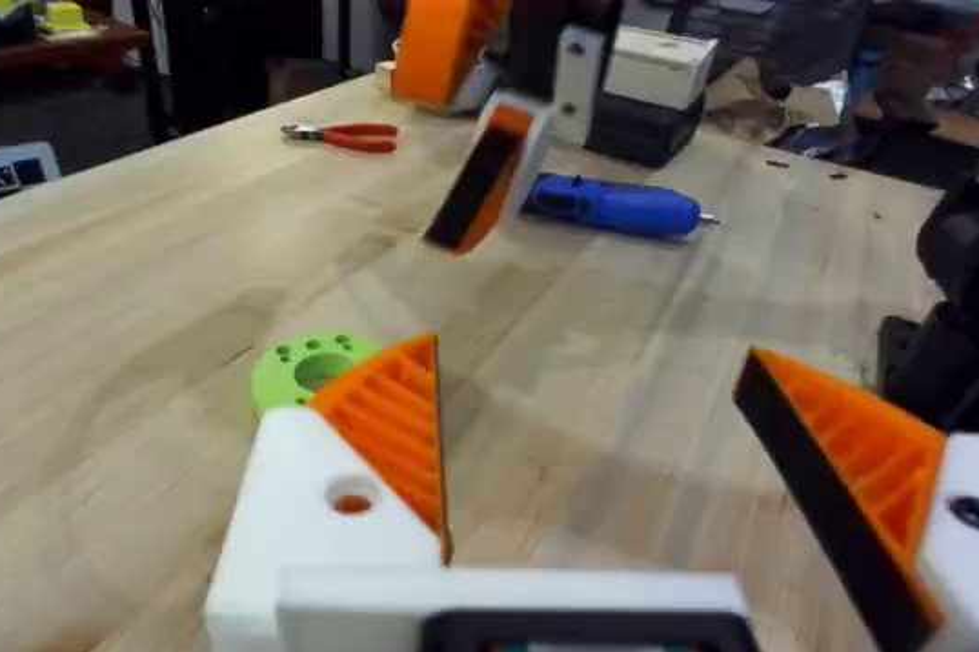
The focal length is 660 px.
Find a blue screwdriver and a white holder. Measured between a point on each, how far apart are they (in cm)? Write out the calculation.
Blue screwdriver: pixel (614, 204), depth ≈ 61.2 cm
White holder: pixel (315, 530), depth ≈ 12.3 cm
Difference in the image plane ≈ 24.4 cm
Depth difference = 61.2 - 12.3 = 48.9 cm
Total distance = sqrt(difference in the image plane^2 + depth difference^2) = sqrt(24.4^2 + 48.9^2) = 54.6 cm
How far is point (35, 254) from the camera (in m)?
0.52
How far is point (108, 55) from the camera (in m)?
1.43
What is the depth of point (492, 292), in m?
0.53
